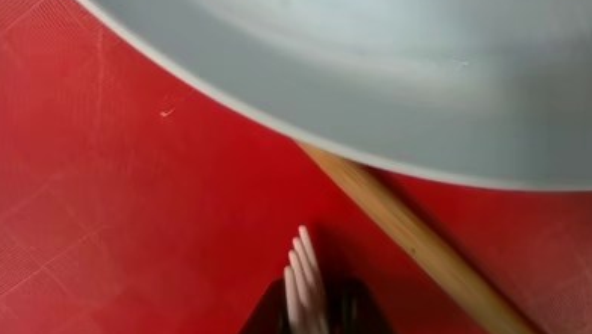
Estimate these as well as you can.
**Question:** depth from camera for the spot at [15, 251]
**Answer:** Judging by eye, the spot at [15, 251] is 10.1 centimeters from the camera.

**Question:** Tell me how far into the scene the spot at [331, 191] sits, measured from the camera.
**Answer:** The distance from the camera to the spot at [331, 191] is 9.4 centimeters.

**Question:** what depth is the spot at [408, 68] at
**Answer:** The spot at [408, 68] sits 8.3 centimeters from the camera.

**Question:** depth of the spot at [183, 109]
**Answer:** From where the picture was taken, the spot at [183, 109] is about 9.0 centimeters away.

